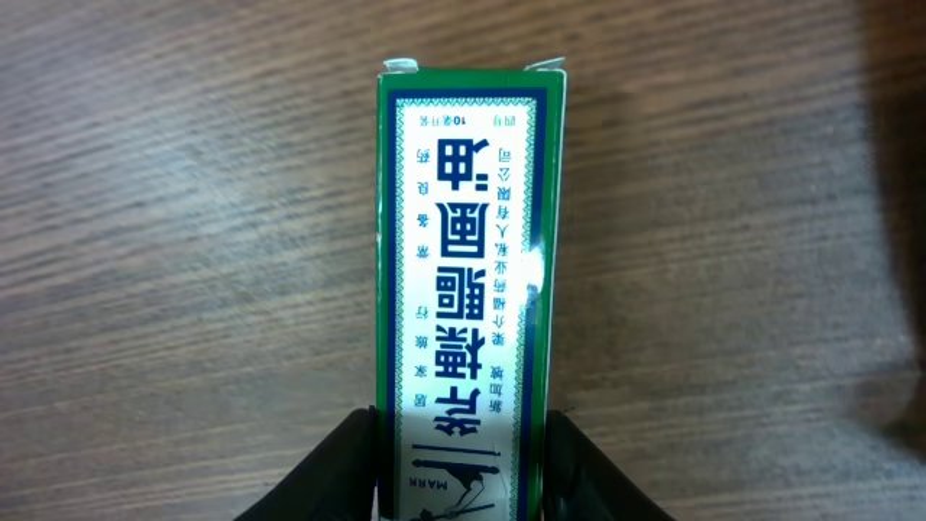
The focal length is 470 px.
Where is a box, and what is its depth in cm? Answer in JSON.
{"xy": [470, 122], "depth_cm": 7.6}
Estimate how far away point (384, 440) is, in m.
0.084
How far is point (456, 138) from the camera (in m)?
0.077
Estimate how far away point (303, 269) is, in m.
0.115
